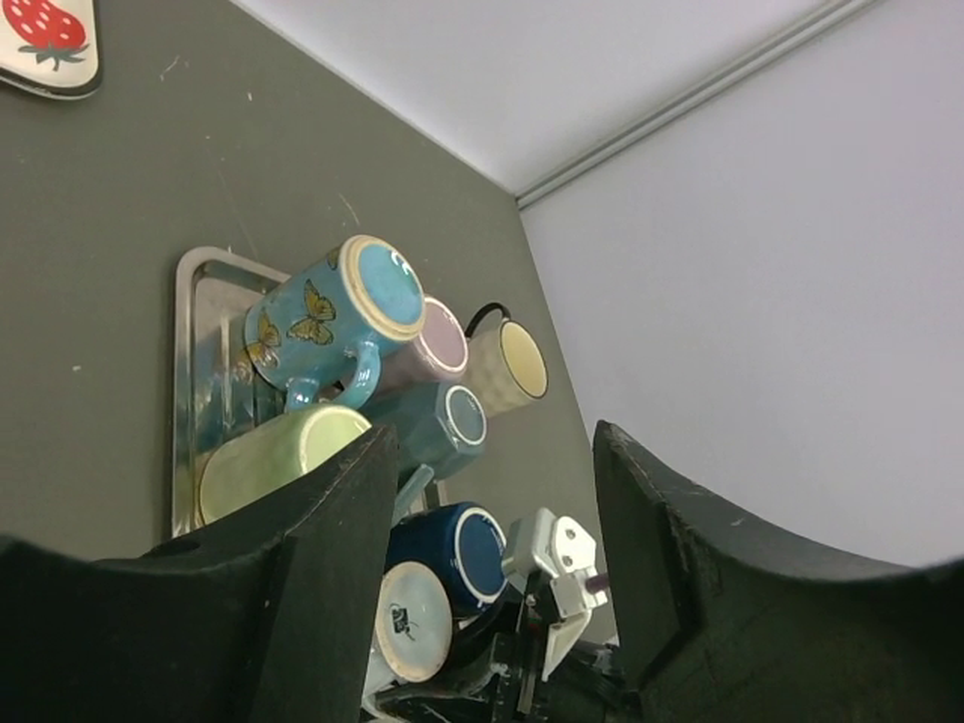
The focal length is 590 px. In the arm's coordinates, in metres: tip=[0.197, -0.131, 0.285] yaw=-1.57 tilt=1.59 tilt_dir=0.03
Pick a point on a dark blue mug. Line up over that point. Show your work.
Dark blue mug: pixel (457, 541)
Where the gripper would land: (38, 634)
Gap right in the image ≈ 0.200 m
Gap up in the image ≈ 0.099 m
Image right, in the arm's axes = (cos(yaw), sin(yaw)) = (cos(-1.57), sin(-1.57)) = (0.001, -1.000)
Image up, in the arm's axes = (-sin(yaw), cos(yaw)) = (1.000, 0.001)
Move = gap right × image right + gap up × image up = 0.200 × (0.001, -1.000) + 0.099 × (1.000, 0.001) = (0.099, -0.200) m
Target = tip + move = (0.197, -0.131) + (0.099, -0.200) = (0.296, -0.331) m
Distance to move = √(0.099² + (-0.200)²) = 0.223 m
Lined up before moving (within 0.02 m)? 0.223 ≥ 0.02, so no
